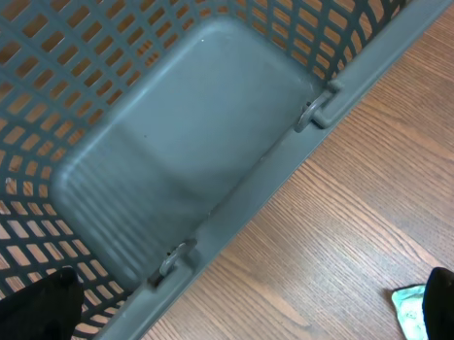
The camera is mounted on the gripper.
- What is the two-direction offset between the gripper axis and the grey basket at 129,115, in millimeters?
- Left: 155 millimeters, down: 47 millimeters.
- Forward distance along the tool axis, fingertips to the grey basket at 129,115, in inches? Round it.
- 15 inches.
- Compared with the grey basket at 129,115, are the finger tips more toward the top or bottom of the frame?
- Bottom.
